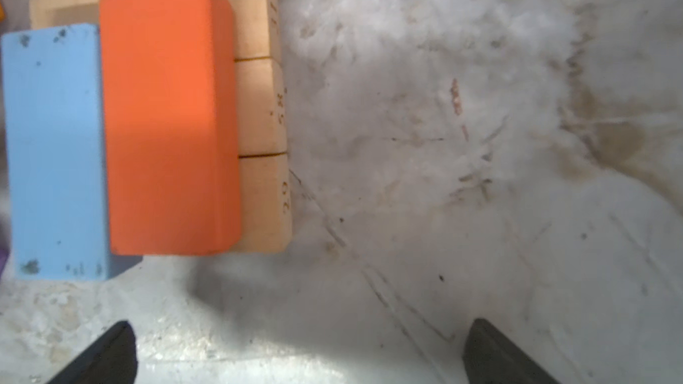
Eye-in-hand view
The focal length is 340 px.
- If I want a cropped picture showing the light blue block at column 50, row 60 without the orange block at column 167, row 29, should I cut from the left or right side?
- Right.
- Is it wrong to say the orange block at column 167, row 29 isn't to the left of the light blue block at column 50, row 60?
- No.
